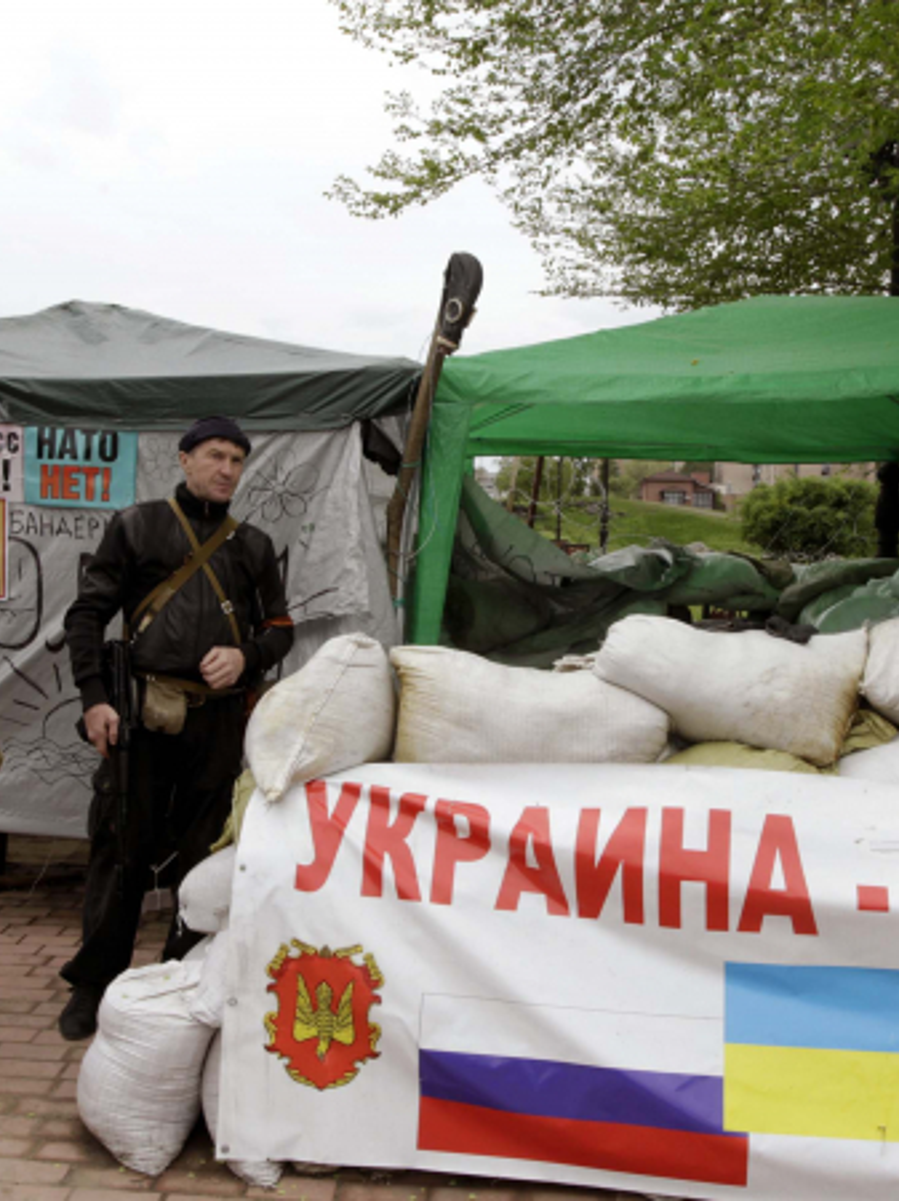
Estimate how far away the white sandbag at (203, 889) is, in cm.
257.6
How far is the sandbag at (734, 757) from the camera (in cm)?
272.7
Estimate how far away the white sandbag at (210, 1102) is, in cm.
240.0
